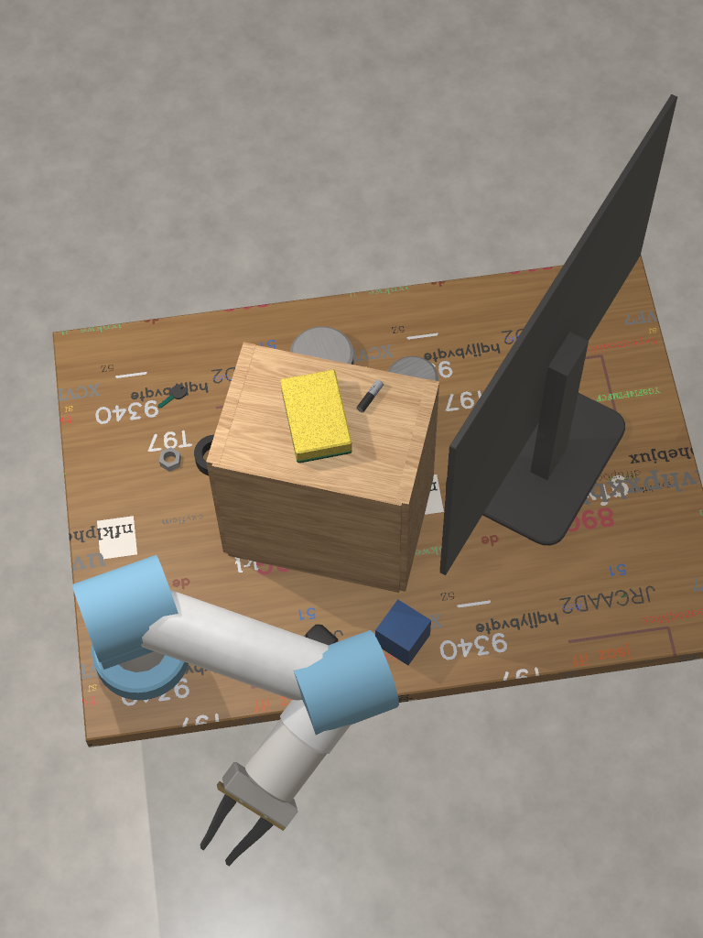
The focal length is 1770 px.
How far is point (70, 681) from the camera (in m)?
2.829
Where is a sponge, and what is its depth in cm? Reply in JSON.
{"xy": [316, 416], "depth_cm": 203.5}
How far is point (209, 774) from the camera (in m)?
2.756
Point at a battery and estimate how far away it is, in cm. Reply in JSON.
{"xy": [370, 396], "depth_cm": 206.5}
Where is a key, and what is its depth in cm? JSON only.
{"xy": [175, 394], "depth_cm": 236.7}
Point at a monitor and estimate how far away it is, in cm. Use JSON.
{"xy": [553, 383], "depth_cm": 208.4}
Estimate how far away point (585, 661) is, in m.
2.191
